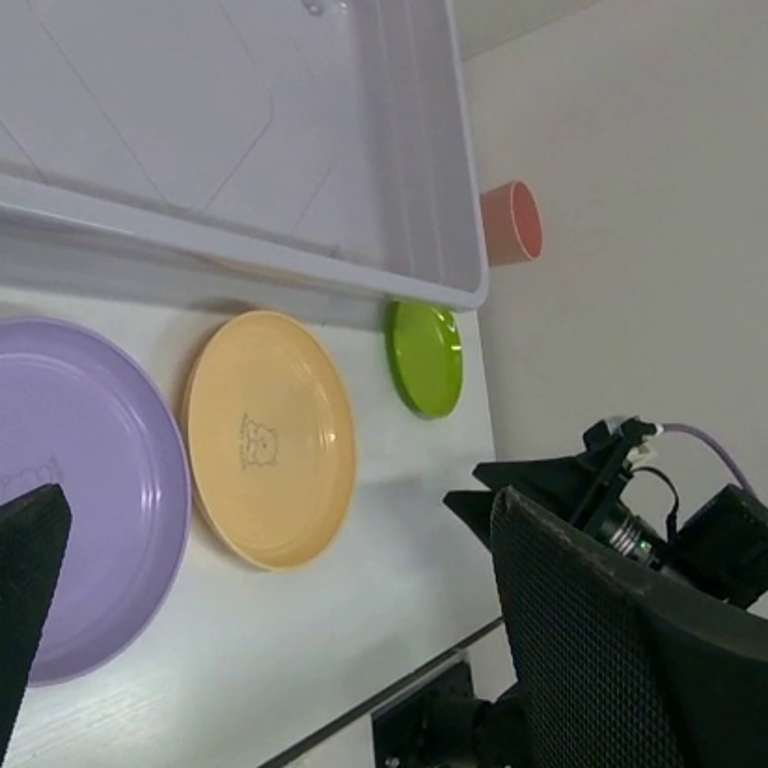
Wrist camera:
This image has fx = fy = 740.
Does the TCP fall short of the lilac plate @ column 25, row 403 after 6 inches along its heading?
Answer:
Yes
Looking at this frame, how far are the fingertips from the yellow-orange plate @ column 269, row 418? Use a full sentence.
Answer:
Measured from the fingertips, the yellow-orange plate @ column 269, row 418 is 17.3 inches away.
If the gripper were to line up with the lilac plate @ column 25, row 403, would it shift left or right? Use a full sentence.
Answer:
In the photo, the lilac plate @ column 25, row 403 is found to the left of the gripper.
